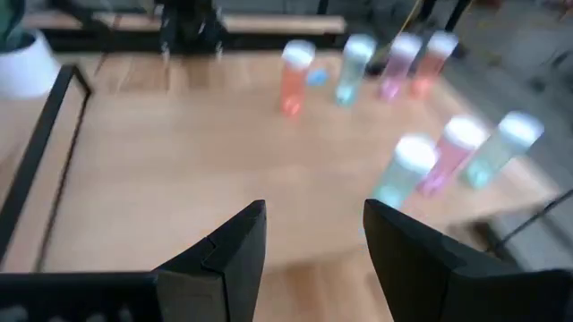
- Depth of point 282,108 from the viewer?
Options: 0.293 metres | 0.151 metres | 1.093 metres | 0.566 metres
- 0.293 metres
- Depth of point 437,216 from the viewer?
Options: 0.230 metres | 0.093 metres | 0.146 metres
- 0.230 metres
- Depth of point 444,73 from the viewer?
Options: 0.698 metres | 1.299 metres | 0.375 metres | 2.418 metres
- 2.418 metres
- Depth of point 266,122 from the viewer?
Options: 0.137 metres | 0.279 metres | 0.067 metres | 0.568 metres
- 0.279 metres
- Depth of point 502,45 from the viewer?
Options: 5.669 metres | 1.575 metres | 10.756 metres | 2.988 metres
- 2.988 metres
